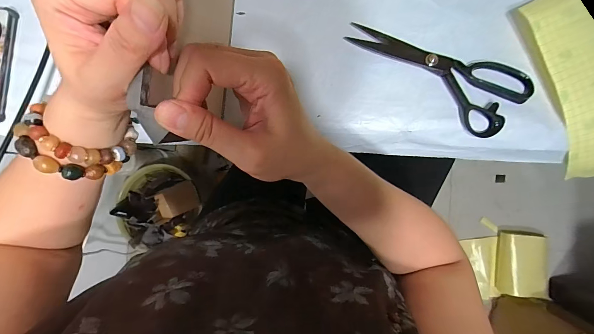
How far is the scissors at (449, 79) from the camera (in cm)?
40.0
